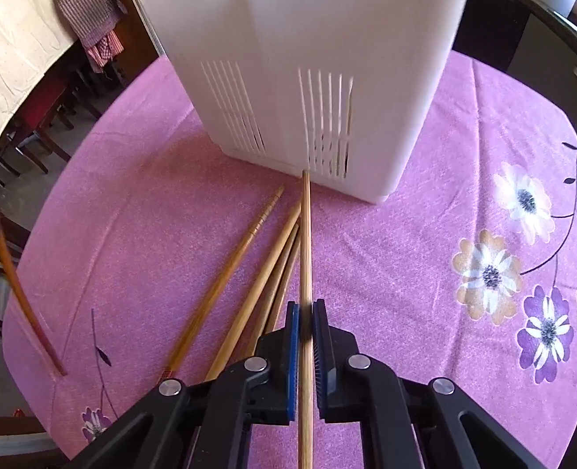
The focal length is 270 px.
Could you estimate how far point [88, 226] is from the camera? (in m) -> Roughly 0.202 m.
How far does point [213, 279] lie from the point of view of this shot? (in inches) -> Roughly 6.6 in.
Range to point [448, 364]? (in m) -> Roughly 0.128 m.
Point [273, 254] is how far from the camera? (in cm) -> Roughly 16.5 cm.
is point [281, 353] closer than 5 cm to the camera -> Nope.
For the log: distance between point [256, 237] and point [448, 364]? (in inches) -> Roughly 5.7 in.
